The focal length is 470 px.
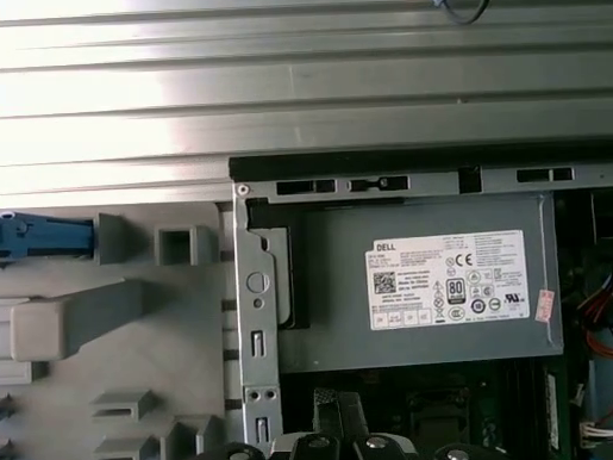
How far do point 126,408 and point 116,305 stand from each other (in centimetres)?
8.6

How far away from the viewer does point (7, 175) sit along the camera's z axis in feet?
1.251

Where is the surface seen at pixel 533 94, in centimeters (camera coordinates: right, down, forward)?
(19.0, -11.3, 38.7)

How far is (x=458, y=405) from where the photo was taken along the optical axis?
14.16 inches

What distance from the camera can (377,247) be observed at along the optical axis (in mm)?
224

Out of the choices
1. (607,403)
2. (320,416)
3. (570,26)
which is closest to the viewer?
(320,416)

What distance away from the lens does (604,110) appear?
1.271 feet

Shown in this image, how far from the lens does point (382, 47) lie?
38.6cm

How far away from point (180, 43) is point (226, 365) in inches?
10.41

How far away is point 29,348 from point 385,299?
177 millimetres

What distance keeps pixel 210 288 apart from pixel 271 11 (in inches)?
9.16

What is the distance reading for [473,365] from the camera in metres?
0.364

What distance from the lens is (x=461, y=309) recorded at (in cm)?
22.4

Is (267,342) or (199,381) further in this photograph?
(199,381)

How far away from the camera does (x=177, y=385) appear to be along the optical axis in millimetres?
373

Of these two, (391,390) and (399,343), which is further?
(391,390)

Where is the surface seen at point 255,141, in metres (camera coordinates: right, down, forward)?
(-0.042, -0.072, 0.384)

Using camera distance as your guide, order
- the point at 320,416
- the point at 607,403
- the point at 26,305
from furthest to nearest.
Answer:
the point at 607,403 > the point at 26,305 > the point at 320,416

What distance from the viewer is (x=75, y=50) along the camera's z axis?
1.258ft

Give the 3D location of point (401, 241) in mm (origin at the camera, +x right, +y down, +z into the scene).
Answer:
(45, 5, 225)

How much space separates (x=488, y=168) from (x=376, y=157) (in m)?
0.052

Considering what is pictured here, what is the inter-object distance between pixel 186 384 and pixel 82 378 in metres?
0.081

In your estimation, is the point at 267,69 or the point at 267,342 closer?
the point at 267,342
